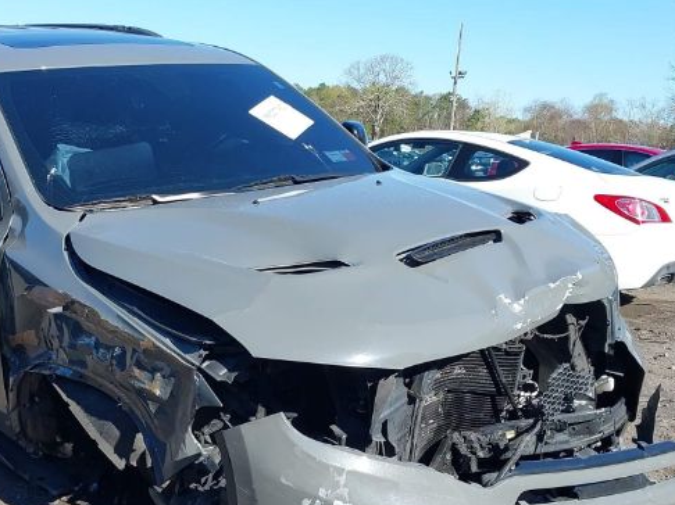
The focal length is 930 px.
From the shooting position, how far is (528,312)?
2.88 m

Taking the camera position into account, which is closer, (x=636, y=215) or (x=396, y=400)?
(x=396, y=400)

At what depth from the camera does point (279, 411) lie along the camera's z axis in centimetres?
279

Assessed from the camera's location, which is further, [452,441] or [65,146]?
[65,146]

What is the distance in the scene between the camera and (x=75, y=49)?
4.14 metres

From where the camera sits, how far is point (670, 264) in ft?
24.6

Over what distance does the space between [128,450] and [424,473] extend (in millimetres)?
975

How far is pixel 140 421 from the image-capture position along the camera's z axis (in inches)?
109

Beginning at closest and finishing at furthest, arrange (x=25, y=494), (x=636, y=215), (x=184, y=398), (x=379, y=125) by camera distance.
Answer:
(x=184, y=398)
(x=25, y=494)
(x=636, y=215)
(x=379, y=125)

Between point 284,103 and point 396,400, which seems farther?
point 284,103

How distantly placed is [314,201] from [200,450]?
1.15 m

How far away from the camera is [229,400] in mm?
2765

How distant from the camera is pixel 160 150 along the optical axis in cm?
377

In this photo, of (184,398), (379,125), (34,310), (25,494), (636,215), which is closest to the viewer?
(184,398)

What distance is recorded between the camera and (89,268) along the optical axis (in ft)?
9.96

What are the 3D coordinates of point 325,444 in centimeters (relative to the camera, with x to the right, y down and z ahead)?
(-3, 51, 245)

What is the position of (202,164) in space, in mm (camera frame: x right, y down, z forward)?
(-554, -359, 3780)

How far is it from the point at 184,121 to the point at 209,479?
5.98 feet

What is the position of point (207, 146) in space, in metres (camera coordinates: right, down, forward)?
(-0.55, -0.45, 3.90)

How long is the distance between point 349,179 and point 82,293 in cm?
139

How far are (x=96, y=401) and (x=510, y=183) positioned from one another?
5.50 m

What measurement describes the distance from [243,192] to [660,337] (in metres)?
4.53

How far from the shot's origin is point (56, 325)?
10.1 feet
